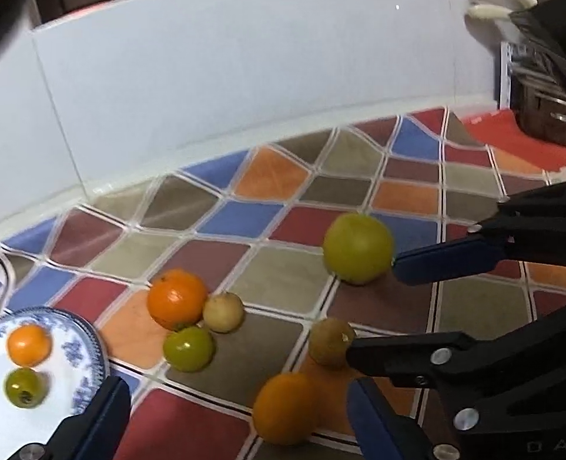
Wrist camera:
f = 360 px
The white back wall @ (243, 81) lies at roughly 398 millimeters from the camera.
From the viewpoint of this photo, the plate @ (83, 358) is 202 millimeters away.
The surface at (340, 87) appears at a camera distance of 459 millimeters.
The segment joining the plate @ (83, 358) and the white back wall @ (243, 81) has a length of 337 millimeters.
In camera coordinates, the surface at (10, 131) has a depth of 293 millimeters.
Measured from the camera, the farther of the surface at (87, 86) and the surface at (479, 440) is the surface at (87, 86).
